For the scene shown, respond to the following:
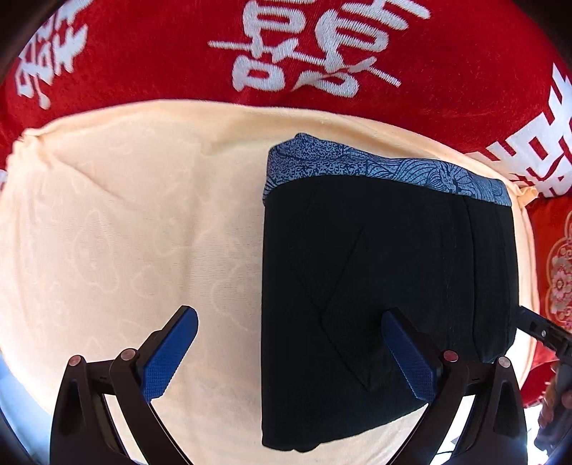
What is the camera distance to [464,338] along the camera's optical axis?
129 millimetres

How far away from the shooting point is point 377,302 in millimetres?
119

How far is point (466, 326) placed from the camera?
13.2 centimetres

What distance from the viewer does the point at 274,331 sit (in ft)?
0.39

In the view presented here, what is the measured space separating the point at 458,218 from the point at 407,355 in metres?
0.14

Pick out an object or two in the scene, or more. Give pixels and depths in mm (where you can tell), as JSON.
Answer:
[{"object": "red blanket", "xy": [143, 64]}, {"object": "pants", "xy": [375, 286], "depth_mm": 121}, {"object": "cream towel", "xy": [125, 233], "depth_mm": 175}]

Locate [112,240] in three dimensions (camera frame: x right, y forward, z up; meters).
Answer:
(-0.177, 0.169, 0.004)

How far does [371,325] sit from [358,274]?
32 mm

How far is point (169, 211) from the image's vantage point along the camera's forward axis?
189mm

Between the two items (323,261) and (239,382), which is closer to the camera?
(323,261)

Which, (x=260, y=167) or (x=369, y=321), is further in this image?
(x=260, y=167)

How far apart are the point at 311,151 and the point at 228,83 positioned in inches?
4.77

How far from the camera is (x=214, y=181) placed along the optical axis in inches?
7.92

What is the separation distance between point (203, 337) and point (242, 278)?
6.9 centimetres

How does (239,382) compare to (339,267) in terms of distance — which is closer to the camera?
(339,267)

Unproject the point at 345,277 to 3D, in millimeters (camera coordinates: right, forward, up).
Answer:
(32, 120, -18)

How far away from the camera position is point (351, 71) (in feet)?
0.45

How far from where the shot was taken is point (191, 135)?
19.9 cm
